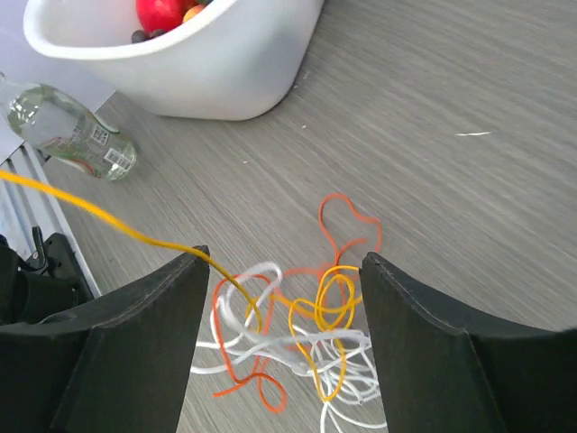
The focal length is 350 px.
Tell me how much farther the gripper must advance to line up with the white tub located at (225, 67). ~0.210 m
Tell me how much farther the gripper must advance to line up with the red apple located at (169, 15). ~0.374 m
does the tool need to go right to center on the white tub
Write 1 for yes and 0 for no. 0
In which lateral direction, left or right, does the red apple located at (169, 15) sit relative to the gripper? Left
